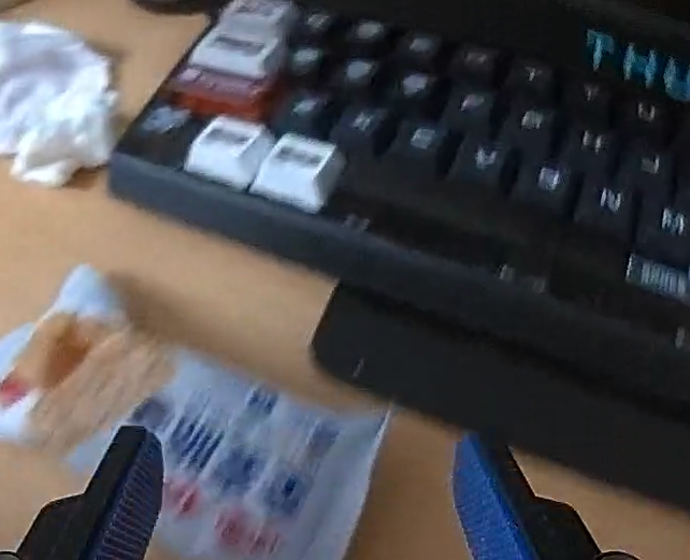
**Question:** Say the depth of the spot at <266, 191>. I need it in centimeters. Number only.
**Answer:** 18.9

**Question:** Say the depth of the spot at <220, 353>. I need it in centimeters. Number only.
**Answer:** 18.3

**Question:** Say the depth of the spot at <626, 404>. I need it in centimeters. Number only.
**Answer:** 16.4

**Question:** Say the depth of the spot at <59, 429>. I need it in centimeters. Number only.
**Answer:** 14.6

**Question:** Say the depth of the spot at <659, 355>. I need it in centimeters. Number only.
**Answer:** 15.6

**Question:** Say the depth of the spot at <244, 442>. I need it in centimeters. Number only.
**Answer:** 14.3

